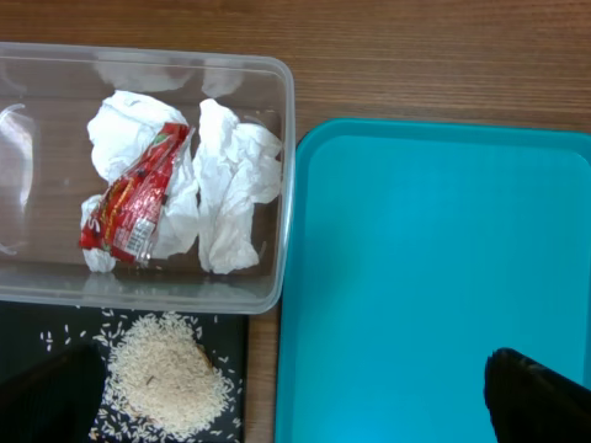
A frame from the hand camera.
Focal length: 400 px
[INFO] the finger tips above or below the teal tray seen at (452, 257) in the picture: Below
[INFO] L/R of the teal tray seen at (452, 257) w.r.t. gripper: Right
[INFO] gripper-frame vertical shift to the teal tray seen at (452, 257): 5 inches down
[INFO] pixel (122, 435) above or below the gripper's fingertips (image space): Below
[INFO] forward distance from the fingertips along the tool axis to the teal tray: 10 inches
